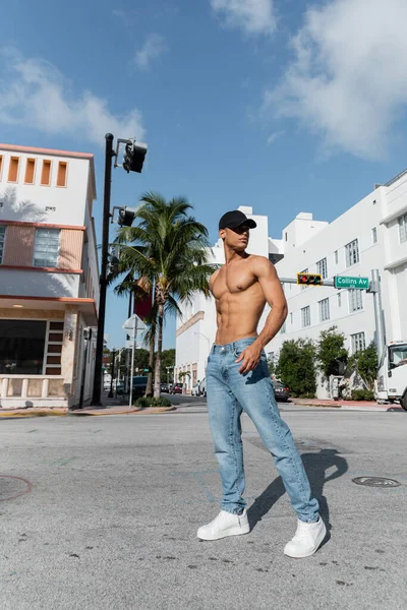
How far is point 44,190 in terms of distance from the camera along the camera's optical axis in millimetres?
17781

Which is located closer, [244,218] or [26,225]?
[244,218]

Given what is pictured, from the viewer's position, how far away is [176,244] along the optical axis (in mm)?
19516

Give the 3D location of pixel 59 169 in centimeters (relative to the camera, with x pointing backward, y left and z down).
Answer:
(-1820, 581, -548)

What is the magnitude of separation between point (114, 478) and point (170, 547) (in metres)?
1.84

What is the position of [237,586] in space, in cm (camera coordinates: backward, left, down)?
(-197, -15, 123)

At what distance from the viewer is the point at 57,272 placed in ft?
55.8

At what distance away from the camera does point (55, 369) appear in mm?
17891

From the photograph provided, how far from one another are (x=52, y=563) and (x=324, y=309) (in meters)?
35.1

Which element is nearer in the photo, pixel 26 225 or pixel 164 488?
pixel 164 488

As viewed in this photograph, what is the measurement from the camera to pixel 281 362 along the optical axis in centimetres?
3562

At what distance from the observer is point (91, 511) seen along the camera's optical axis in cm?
305

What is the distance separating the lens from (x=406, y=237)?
86.7 feet

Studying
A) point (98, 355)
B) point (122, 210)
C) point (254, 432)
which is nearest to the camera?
point (254, 432)

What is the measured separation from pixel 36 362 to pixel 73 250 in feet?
15.5

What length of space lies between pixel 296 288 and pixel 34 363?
91.4 ft

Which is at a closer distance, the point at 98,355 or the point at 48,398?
the point at 48,398

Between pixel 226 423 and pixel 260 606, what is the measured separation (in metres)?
1.06

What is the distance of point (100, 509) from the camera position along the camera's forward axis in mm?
3102

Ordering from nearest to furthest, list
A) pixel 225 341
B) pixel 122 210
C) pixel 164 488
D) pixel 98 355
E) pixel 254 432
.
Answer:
pixel 225 341 → pixel 164 488 → pixel 254 432 → pixel 122 210 → pixel 98 355

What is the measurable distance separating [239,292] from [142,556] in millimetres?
1528

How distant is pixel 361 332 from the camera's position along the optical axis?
29688 mm

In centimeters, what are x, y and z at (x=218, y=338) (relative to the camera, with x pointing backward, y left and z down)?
(-280, -9, 21)
